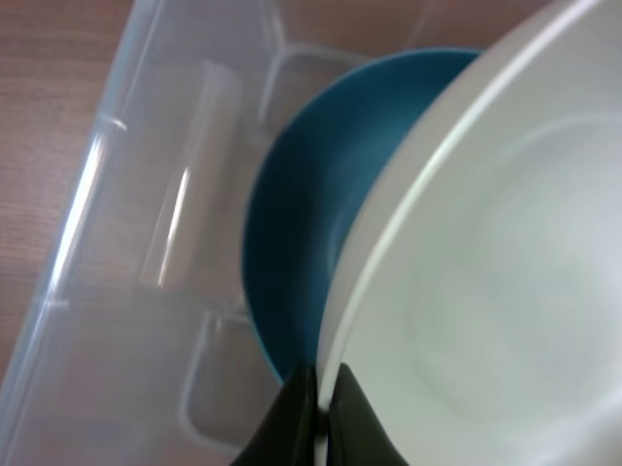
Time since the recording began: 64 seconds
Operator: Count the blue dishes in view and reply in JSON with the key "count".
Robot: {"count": 1}
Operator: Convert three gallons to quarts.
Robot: Three gallons is equal to 12 quarts.
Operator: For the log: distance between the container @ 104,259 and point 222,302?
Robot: roughly 7.4 cm
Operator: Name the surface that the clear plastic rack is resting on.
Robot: A brown wooden surface
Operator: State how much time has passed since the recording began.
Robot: 64 seconds
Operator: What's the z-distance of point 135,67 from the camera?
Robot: About 27.1 cm from the camera.
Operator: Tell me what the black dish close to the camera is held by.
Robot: It's white, not black; dark gripper fingers hold it.
